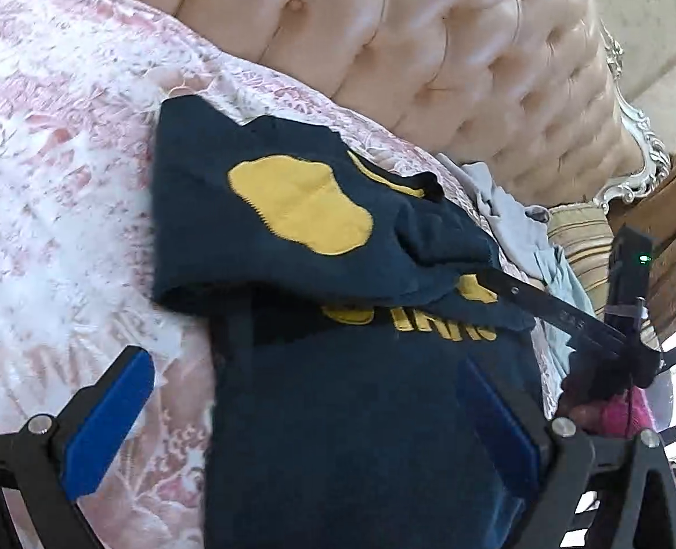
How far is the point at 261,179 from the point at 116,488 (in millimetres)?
185

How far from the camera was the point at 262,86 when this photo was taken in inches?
14.53

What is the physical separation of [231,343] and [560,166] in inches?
36.34

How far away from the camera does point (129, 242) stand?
158mm

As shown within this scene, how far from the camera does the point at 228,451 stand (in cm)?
14.2

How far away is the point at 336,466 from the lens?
6.13 inches

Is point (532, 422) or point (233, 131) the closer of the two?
point (532, 422)

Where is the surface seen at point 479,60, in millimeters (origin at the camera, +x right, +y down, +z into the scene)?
(246, -349, 488)

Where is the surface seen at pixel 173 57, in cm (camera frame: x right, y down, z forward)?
(-15.6, -21.2, 27.6)

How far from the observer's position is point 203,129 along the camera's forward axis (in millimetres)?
213

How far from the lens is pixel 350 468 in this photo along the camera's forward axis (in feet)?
0.517

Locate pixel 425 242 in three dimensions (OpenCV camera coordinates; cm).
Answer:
(6.8, -2.4, 27.3)

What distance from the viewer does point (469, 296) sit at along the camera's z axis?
30.2 centimetres

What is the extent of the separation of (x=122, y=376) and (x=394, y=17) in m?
0.528

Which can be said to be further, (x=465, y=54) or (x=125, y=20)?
(x=465, y=54)

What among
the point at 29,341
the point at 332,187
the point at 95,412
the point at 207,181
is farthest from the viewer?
the point at 332,187

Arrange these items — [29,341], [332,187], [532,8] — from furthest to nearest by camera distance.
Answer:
1. [532,8]
2. [332,187]
3. [29,341]

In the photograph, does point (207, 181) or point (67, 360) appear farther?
point (207, 181)

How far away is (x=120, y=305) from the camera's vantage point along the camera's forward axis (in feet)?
0.456

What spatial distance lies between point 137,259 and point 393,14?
47.0 cm

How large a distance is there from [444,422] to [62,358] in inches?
7.89

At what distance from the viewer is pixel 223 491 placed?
0.130m

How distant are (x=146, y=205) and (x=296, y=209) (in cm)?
8.9
